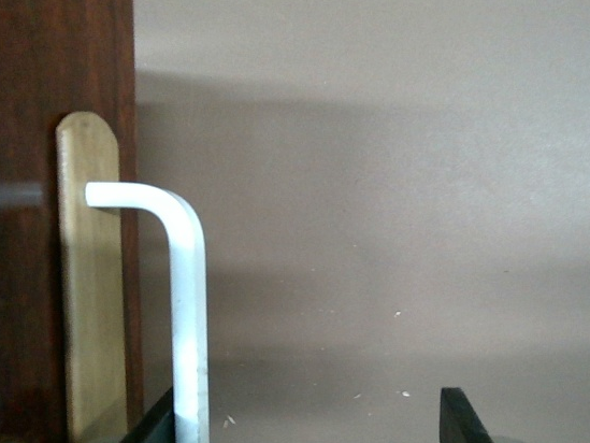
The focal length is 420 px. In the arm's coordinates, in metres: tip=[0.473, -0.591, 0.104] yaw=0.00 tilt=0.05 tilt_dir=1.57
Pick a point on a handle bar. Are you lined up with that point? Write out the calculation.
Handle bar: at (188, 333)
Where the gripper would land: (328, 339)
Gap right in the image ≈ -0.036 m
Gap up in the image ≈ 0.040 m
Image right, in the arm's axes = (cos(yaw), sin(yaw)) = (cos(0.00), sin(0.00)) = (1.000, 0.000)
Image up, in the arm's axes = (-sin(yaw), cos(yaw)) = (0.000, 1.000)
Move = gap right × image right + gap up × image up = -0.036 × (1.000, 0.000) + 0.040 × (0.000, 1.000) = (-0.036, 0.040) m
New position = tip + move = (0.473, -0.591) + (-0.036, 0.040) = (0.437, -0.551) m
Distance to move = √((-0.036)² + 0.040²) = 0.054 m
Lined up (within 0.02 m)? 0.054 ≥ 0.02, so no
